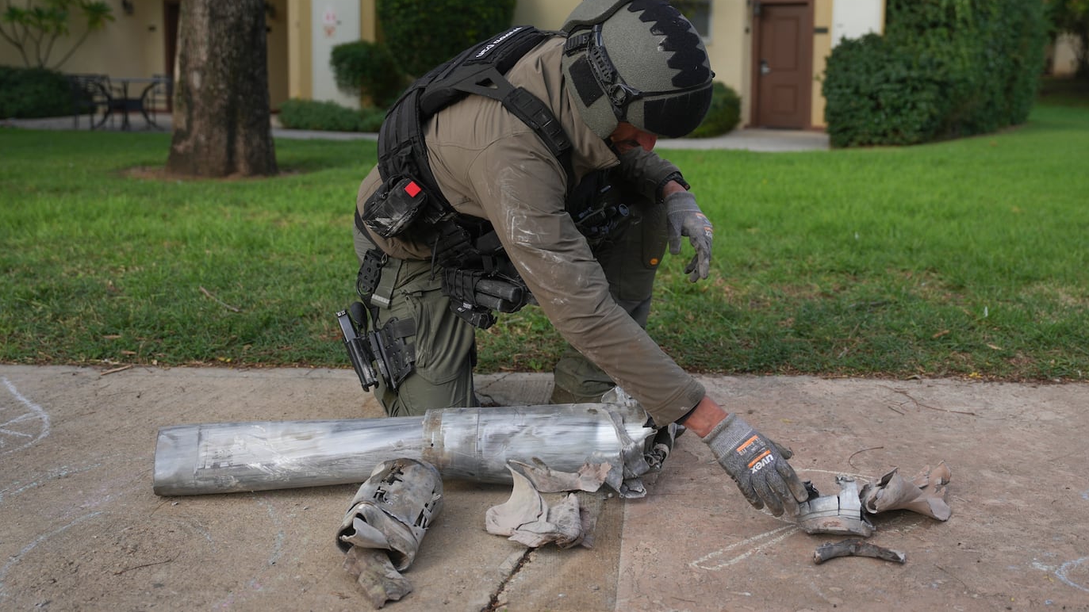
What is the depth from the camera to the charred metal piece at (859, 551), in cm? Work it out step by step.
Opposite edges: (813, 554), (905, 553)
Actual size parallel to the image plane ≈ 22.6 cm
Size in the image = sqrt((905 - 813)^2 + (554 - 553)^2) = 92 px
Focal length ≈ 1030 px
Distance from the camera = focal length * actual size / size in the image = 1030 * 22.6 / 92 = 253.0 cm
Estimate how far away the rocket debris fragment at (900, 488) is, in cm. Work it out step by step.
Opposite edges: (860, 491), (945, 491)
Actual size parallel to the image plane ≈ 21.9 cm
Size in the image = 945 - 860 = 85 px
Distance from the camera = focal length * actual size / size in the image = 1030 * 21.9 / 85 = 265.4 cm
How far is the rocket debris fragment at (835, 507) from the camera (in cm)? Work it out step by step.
Opposite edges: (797, 523), (871, 523)
Actual size parallel to the image plane ≈ 18.8 cm
Size in the image = 871 - 797 = 74 px
Distance from the camera = focal length * actual size / size in the image = 1030 * 18.8 / 74 = 261.7 cm
